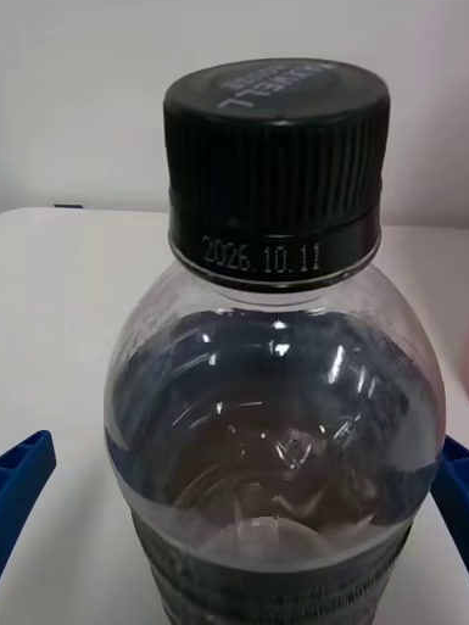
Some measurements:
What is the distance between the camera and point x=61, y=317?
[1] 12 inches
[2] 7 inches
[1] 12 inches
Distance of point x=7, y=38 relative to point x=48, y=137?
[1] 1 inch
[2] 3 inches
[2] 3 inches
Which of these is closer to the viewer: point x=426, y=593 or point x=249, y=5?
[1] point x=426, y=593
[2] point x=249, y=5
[1] point x=426, y=593
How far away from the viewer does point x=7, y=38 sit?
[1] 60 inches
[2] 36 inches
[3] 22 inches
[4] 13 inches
[4] 13 inches
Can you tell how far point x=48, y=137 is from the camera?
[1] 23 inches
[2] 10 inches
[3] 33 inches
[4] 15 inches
[4] 15 inches
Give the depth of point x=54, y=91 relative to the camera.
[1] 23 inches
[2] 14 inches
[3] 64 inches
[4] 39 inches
[2] 14 inches
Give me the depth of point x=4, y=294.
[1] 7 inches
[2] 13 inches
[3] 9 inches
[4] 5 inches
[2] 13 inches
